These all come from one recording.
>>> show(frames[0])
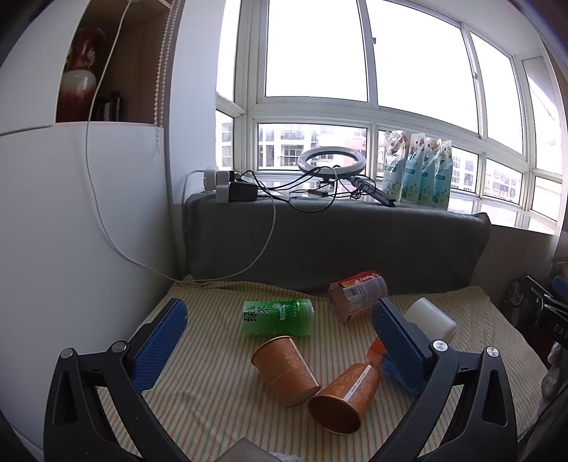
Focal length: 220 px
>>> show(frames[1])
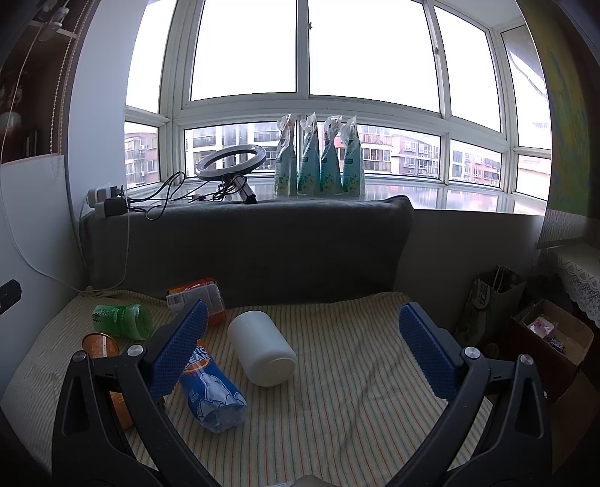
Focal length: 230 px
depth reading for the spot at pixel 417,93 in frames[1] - 1.088 m
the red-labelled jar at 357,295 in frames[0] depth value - 0.362 m
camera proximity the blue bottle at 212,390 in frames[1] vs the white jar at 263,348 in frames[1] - the blue bottle
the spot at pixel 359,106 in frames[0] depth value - 1.004 m
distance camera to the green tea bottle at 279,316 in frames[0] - 0.336 m
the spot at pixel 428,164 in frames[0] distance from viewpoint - 0.557 m
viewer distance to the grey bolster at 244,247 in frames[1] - 0.455 m
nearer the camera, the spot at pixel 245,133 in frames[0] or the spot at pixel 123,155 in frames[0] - the spot at pixel 123,155 in frames[0]
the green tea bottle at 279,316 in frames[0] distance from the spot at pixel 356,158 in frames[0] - 0.662 m
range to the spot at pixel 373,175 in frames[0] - 1.140 m
